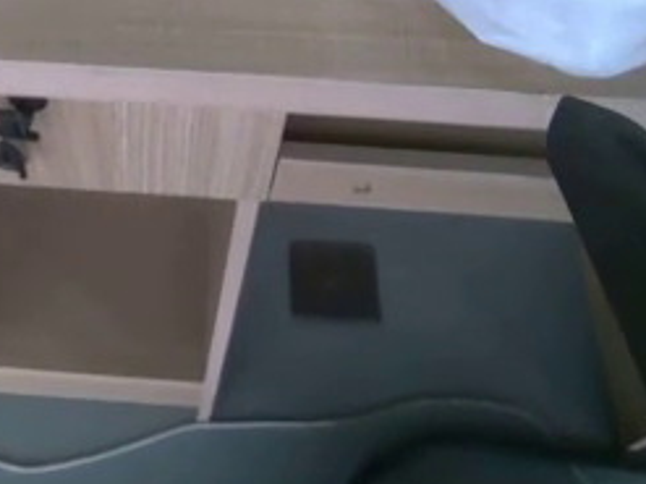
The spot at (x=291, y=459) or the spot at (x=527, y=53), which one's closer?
Going with the spot at (x=527, y=53).

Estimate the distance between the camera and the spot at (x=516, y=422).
It's roughly 1136 mm from the lens.

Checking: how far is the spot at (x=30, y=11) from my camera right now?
Maybe 415 mm.

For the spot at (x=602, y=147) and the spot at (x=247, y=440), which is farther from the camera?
Probably the spot at (x=247, y=440).

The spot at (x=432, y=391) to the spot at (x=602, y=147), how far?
Roughly 1029 mm.

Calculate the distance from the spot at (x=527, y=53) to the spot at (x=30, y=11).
I'd say 239 mm.

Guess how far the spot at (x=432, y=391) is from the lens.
1133 mm.

